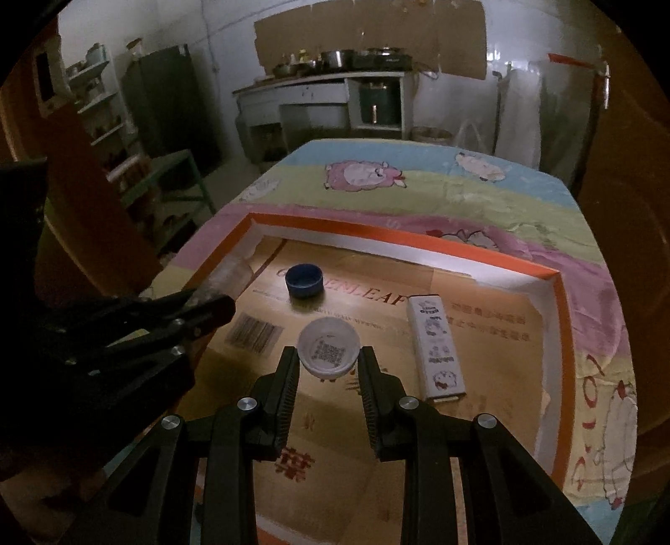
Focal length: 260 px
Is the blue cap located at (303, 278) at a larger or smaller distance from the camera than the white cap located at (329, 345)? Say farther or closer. farther
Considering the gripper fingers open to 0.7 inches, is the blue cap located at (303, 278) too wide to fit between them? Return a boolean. true
